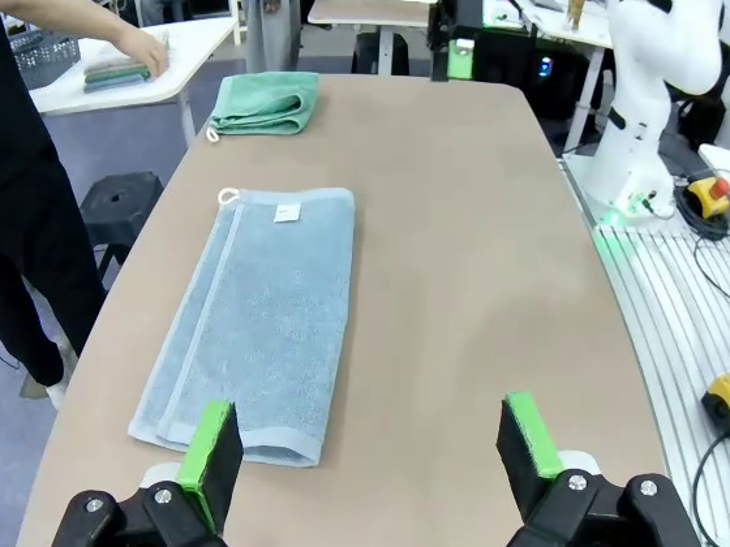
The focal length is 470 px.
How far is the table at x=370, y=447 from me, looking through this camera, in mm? approx. 389 mm
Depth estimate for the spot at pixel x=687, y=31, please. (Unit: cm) approx. 52.9 cm
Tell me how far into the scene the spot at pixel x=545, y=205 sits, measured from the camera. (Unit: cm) approx. 62.7 cm
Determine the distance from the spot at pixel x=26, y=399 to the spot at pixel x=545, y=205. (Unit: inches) approx. 66.3 in
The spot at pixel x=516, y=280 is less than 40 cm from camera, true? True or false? false
